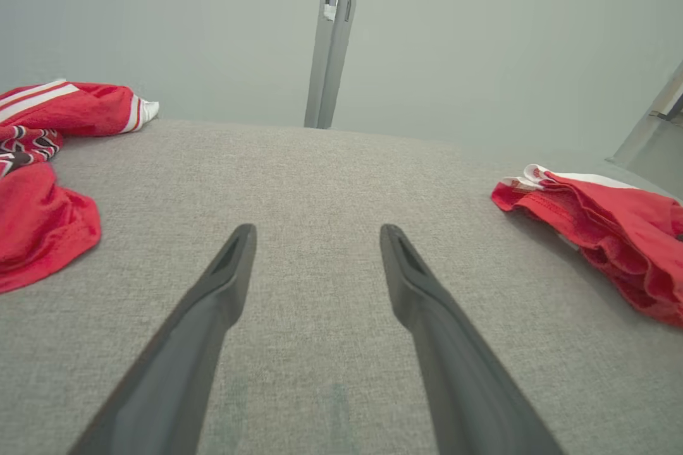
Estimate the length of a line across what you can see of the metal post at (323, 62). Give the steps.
Real size ≈ 7.2 cm
Edges: (311, 61), (343, 65)
Apparent size = √((343 - 311)² + (65 - 61)²) = 32 px
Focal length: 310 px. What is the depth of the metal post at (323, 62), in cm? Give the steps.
Depth = focal length × real size / apparent size = 310 × 7.2 / 32 = 69.8 cm
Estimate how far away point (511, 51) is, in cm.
70.3
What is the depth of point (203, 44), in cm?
59.6
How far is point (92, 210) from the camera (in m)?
0.212
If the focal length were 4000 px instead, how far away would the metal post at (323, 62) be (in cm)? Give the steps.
Depth = focal length × real size / apparent size = 4000 × 7.2 / 32 = 900.0 cm
